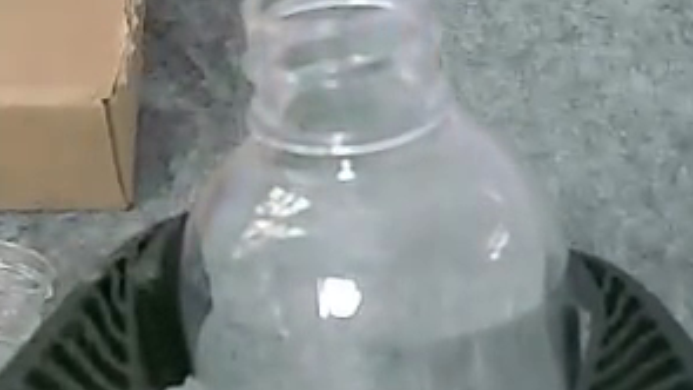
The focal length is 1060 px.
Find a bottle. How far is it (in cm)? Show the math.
Position in the image: (379, 313)
Opposite edges: (184, 307), (567, 307)
Size in pixels = 567 − 184 = 383 px
Physical size ≈ 4.4 cm
Distance from the camera = focal length × physical size ÷ size in pixels = 1060 × 4.4 ÷ 383 = 12.2 cm
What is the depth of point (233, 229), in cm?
12.3
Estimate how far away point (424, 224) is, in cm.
12.2
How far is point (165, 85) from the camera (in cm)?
26.9
